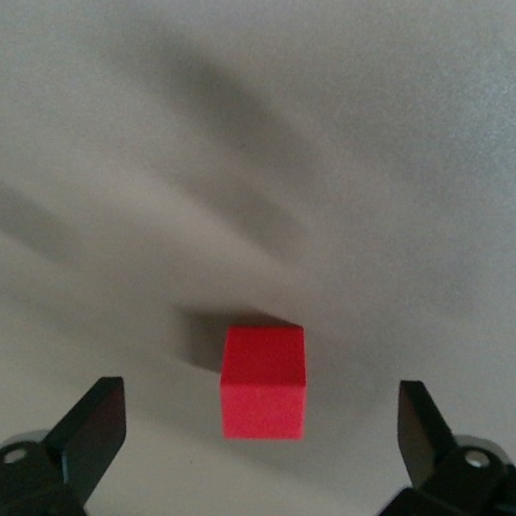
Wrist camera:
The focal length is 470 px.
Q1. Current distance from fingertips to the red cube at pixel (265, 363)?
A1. 2.6 cm

